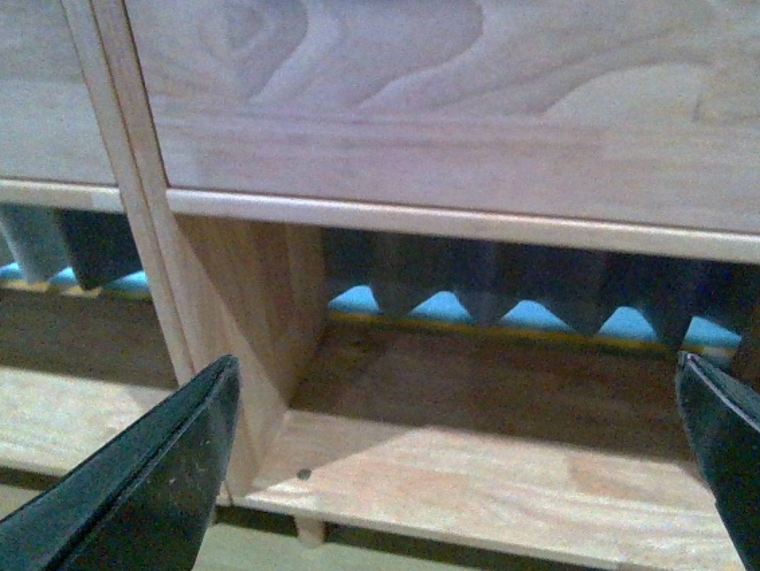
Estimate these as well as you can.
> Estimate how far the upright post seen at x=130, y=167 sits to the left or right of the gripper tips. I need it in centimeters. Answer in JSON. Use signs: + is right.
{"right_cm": -20.3}
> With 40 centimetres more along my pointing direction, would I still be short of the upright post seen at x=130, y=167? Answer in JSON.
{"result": false}
